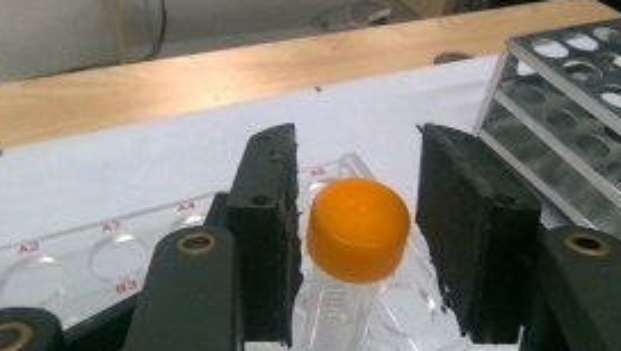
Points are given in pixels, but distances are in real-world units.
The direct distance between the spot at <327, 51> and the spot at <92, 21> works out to sixty-three inches.
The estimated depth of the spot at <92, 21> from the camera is sixty-eight inches.
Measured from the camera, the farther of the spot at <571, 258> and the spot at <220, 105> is the spot at <220, 105>.
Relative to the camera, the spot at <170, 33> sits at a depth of sixty-seven inches.
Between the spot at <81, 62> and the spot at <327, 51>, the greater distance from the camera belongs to the spot at <81, 62>.
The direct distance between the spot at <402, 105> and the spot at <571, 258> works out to eleven inches.
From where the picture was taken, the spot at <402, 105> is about thirteen inches away.
